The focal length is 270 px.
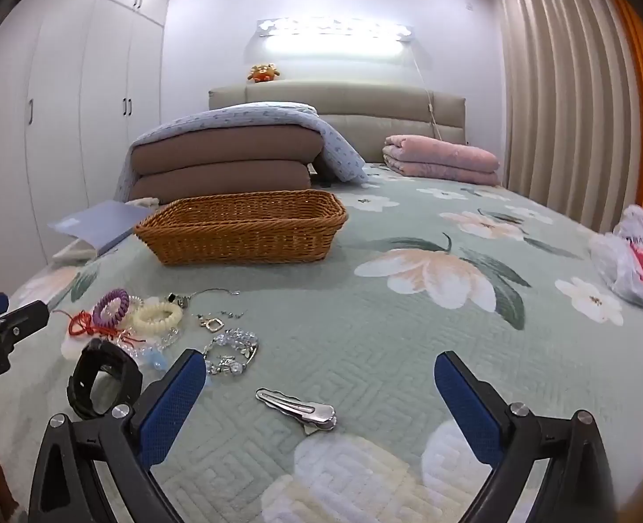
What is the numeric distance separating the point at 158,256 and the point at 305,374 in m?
0.270

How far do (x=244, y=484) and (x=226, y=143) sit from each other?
82.0 cm

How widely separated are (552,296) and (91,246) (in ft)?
2.504

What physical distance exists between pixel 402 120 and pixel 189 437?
2.029 meters

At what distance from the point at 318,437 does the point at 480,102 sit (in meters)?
2.542

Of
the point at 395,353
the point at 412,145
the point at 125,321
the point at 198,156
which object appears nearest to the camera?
the point at 395,353

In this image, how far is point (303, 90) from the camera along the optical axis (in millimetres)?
1589

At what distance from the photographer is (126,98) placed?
1.238 m

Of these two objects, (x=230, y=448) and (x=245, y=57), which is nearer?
(x=230, y=448)

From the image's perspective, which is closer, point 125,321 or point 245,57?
point 125,321

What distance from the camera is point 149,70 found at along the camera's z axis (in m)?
1.405

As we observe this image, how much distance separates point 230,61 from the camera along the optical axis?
5.268ft

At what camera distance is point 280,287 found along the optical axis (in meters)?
0.294

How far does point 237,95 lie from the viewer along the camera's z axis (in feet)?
5.190

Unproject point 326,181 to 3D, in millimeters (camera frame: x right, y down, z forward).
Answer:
(19, -302, 994)

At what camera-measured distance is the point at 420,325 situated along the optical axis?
0.232 meters

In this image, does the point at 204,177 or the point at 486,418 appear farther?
the point at 204,177

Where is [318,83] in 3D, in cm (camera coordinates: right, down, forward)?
(-2.3, -123.0, 158.3)

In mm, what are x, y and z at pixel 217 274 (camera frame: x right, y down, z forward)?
(-129, 16, 318)

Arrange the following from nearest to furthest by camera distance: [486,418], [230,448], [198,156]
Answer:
1. [486,418]
2. [230,448]
3. [198,156]

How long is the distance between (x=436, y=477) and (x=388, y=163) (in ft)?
5.516

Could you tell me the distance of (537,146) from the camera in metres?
1.347

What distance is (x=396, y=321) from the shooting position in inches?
9.36
